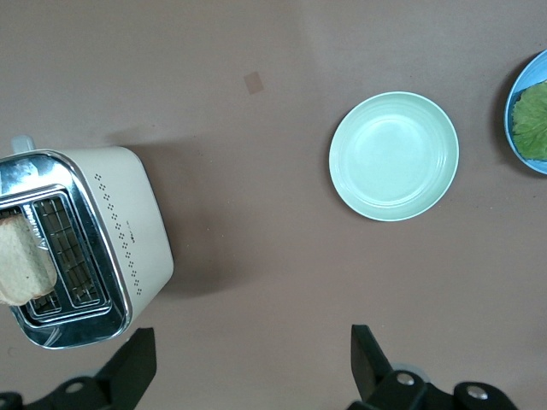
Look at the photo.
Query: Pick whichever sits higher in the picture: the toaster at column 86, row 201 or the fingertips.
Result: The toaster at column 86, row 201
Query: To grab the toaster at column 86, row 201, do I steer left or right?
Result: Left
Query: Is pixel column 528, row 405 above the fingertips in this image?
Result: No
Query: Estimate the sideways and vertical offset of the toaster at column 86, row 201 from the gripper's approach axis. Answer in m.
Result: Left by 0.209 m, up by 0.052 m
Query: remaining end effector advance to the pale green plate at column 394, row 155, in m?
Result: 0.372 m
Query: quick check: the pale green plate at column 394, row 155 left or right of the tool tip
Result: Right
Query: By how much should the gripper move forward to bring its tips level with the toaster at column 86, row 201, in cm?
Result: 22.2 cm
